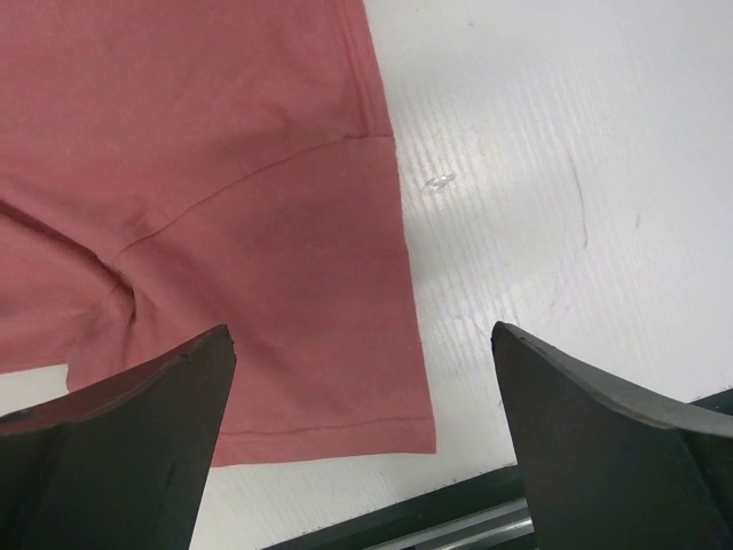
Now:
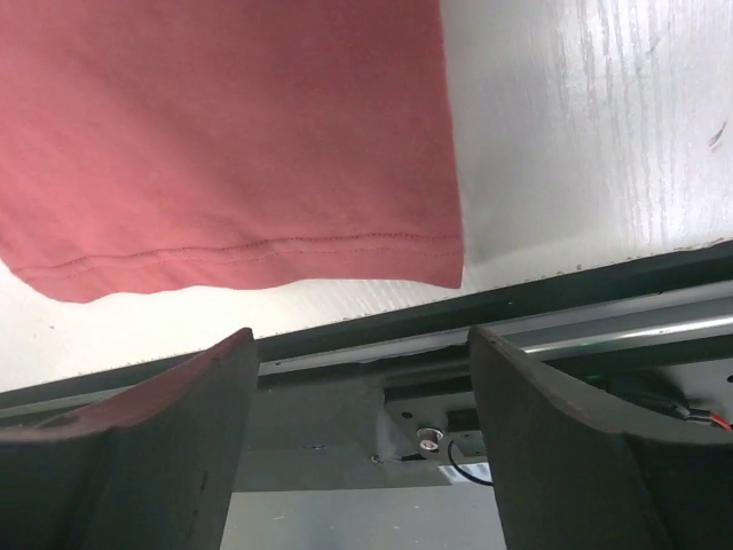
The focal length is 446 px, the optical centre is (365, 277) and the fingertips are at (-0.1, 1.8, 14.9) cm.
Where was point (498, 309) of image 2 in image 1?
[414, 522]
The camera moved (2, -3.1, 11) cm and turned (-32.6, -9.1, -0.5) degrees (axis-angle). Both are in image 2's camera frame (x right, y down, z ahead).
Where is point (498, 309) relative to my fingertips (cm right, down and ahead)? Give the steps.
Match in image 1: (414, 522)
Lens distortion: small
Corrected for the turn = (414, 522) rotated by (32.6, 9.1, 0.5) degrees = (478, 250)
Shift in y = 250 - 309 = -59 px
Pixels from centre = 250 - 277 = -27 px
Depth = (focal length * move down - pixels from centre * move ahead) / shift = (446 * (-3.1) - (-27) * 11) / (-59) = (-1382.6 - (-297)) / (-59) = -1085.6 / (-59) = 18.4 cm
Right of the camera = (x - centre x) * depth / focal length = (498 - 365) * 18.4 / 446 = 5.5 cm
Down from the camera = (y - centre y) * depth / focal length = (309 - 277) * 18.4 / 446 = 1.3 cm
Offset = (right, down, depth) - fingertips = (5.5, 1.3, 18.4) - (-0.1, 1.8, 14.9) = (5.6, -0.5, 3.5) cm
Between the fingers? no
